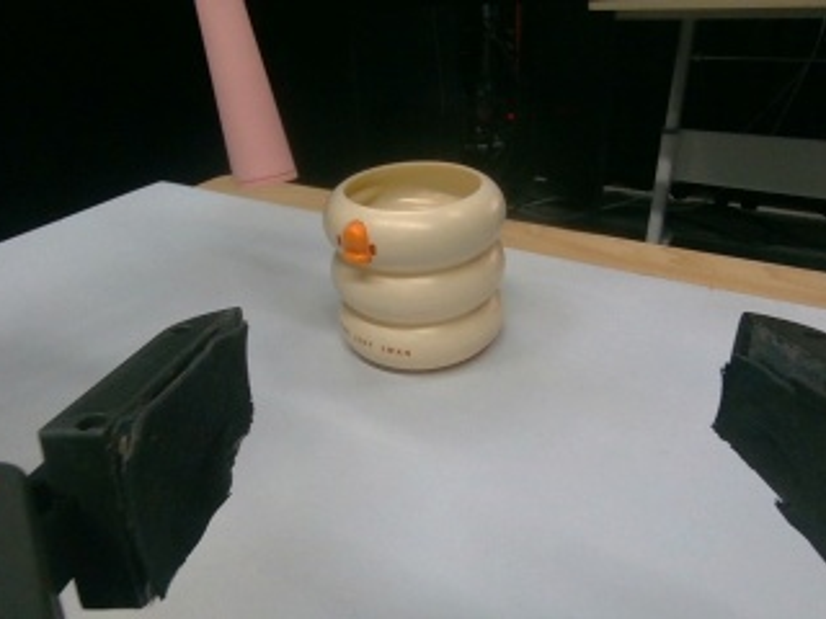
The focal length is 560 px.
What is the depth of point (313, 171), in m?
1.411
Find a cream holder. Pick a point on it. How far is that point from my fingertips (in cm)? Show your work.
Where the fingertips would meet: pixel (471, 341), depth ≈ 11.2 cm
Cream holder: pixel (414, 212), depth ≈ 28.3 cm
Forward = object depth − fingertip depth = 28.3 − 11.2 = 17.1 cm
Right of the fingertips ≈ -1.5 cm
Down from the fingertips ≈ -5.5 cm
Straight-line distance = √(forward² + right² + down²) = √(17.1² + (-1.5)² + (-5.5)²) = 18.0 cm
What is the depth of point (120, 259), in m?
0.485
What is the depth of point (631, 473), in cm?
25.5
